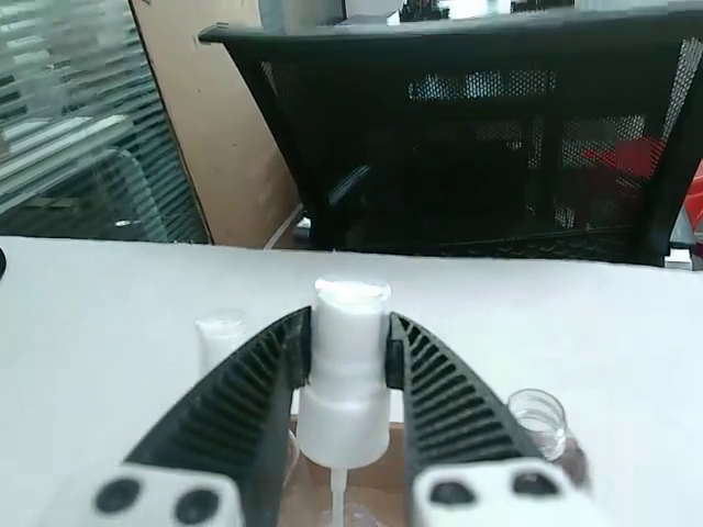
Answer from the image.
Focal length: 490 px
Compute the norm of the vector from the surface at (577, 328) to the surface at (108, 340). 16.1 inches
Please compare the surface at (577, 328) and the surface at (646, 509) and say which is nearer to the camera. The surface at (646, 509)
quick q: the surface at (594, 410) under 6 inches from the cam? No
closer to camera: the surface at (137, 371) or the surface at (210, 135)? The surface at (137, 371)
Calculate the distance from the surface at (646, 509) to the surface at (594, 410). 2.9 inches
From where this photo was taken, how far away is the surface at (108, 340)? 17.6 inches
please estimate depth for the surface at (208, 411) 3.7 inches
